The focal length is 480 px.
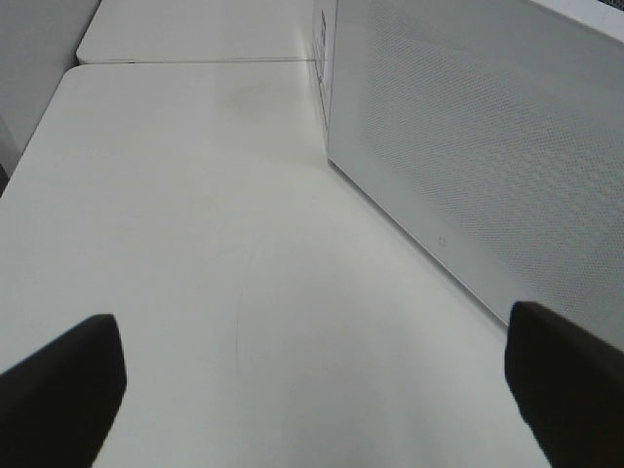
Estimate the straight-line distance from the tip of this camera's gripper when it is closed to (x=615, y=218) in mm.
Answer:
240

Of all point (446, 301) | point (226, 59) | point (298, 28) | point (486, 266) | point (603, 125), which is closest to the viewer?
point (603, 125)

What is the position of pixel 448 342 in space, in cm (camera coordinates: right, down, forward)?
(11.5, 10.8, 40.2)

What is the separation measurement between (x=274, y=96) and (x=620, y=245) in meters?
0.457

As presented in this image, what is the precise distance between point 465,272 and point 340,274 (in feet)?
0.362

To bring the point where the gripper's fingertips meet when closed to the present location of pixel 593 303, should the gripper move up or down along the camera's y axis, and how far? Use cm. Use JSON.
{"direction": "down", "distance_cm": 2.8}

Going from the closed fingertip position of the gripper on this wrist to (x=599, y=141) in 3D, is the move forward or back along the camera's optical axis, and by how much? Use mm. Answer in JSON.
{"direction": "forward", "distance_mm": 150}

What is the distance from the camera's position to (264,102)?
24.76 inches

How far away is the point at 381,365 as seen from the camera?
0.387 metres

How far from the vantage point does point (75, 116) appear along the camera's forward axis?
23.65 inches

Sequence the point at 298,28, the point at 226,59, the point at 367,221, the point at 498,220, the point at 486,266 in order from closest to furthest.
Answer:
1. the point at 498,220
2. the point at 486,266
3. the point at 367,221
4. the point at 226,59
5. the point at 298,28

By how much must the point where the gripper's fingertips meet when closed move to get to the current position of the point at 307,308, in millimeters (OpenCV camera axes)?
(-2, 52, 300)

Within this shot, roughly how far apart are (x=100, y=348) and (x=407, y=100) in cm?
33.1

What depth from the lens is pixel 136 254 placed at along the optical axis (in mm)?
456

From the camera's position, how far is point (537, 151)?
30.7cm

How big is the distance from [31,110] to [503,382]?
0.582 m

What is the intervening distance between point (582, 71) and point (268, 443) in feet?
1.016

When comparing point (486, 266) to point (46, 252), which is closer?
point (486, 266)

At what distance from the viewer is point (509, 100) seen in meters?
0.309

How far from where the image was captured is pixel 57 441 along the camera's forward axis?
92 mm

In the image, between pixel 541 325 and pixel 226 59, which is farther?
pixel 226 59

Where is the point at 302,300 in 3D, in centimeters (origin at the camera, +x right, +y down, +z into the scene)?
(-0.7, 7.8, 42.6)

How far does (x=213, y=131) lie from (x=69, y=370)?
0.512 meters

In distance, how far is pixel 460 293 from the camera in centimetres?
43.5

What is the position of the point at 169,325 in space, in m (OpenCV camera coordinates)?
(-0.119, 0.095, 0.407)

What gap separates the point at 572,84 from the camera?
270mm

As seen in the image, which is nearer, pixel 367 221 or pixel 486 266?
pixel 486 266
